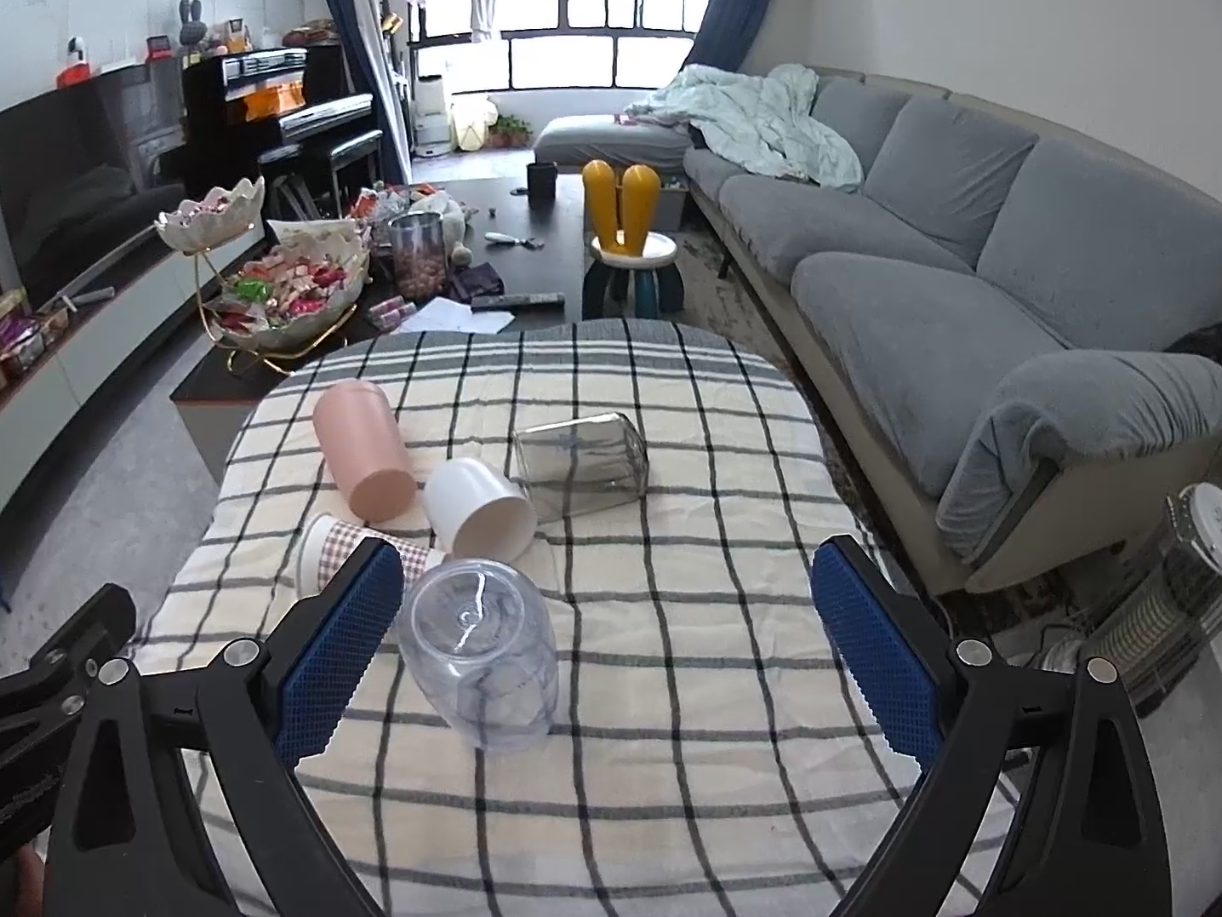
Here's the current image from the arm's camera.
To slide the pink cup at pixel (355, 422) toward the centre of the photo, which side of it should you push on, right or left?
left

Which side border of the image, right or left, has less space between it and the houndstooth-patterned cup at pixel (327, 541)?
left

